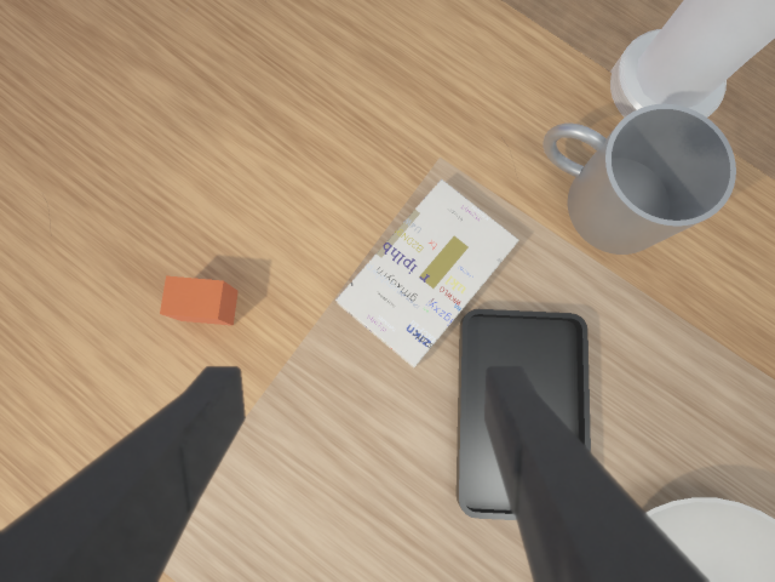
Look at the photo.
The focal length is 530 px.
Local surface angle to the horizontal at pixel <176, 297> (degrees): 0
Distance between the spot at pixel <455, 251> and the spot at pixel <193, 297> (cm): 20.0
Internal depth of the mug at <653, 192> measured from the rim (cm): 7.5
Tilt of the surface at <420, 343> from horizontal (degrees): 0
